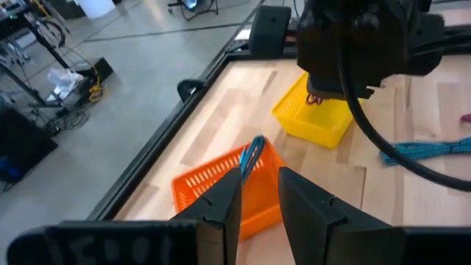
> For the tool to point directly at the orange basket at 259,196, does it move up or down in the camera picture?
Down.
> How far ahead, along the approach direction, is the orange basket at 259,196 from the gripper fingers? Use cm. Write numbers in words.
Twenty centimetres.
